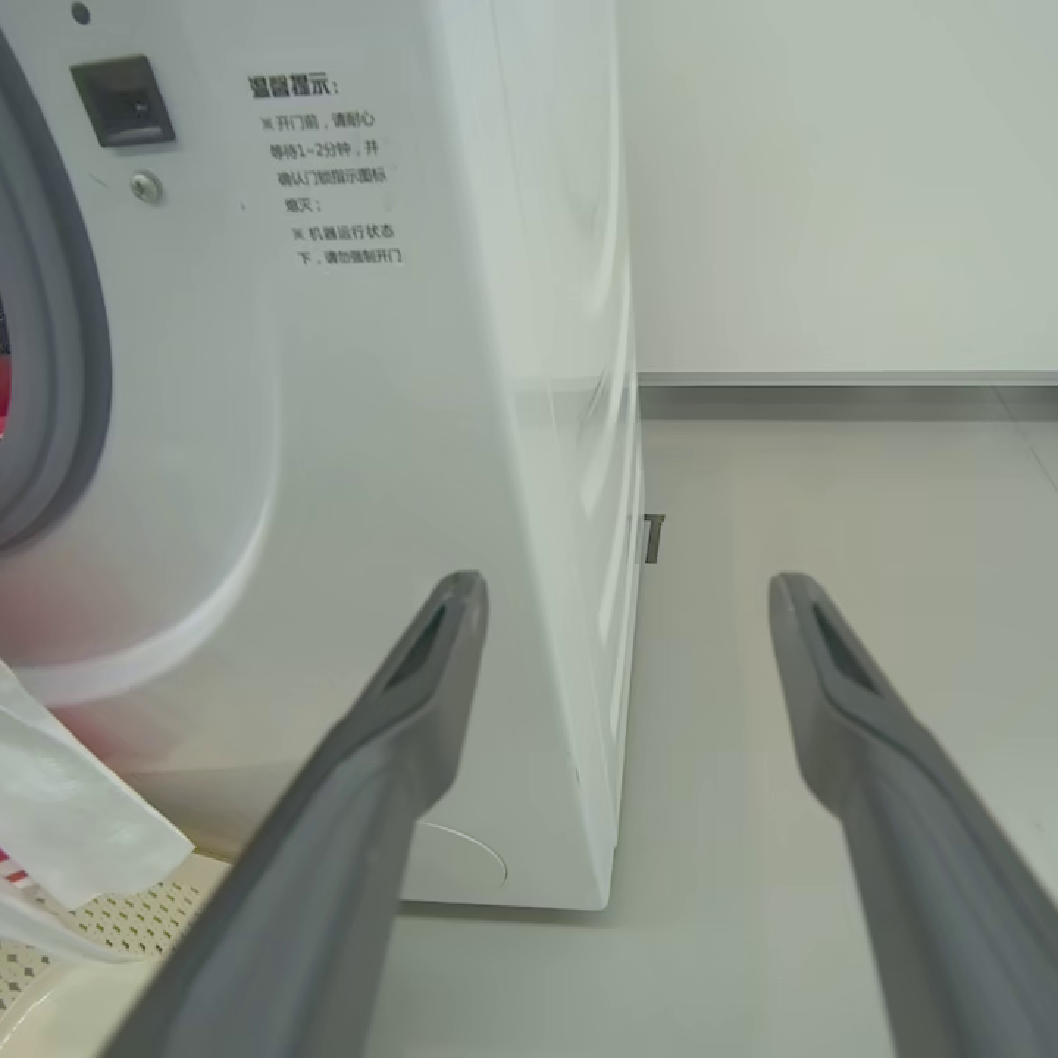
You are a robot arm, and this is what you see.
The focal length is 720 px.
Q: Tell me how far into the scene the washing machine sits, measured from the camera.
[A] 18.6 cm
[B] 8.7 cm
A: A
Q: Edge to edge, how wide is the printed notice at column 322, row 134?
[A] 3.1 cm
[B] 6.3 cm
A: A
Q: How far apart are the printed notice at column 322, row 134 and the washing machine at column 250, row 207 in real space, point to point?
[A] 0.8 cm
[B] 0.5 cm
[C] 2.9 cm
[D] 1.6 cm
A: C
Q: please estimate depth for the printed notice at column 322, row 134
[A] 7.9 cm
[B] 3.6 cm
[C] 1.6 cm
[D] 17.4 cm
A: D
